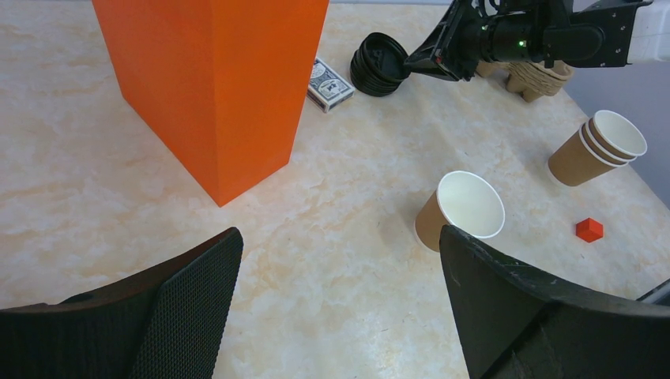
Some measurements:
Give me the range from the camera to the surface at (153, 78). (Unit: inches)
12.9 inches.

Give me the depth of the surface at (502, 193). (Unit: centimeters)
54.7 centimeters.

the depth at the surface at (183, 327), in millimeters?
93 millimeters.

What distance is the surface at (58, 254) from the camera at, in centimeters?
33.8 centimeters.

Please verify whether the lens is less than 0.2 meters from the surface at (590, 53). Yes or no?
No.

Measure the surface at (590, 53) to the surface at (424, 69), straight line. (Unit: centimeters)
23.1 centimeters.

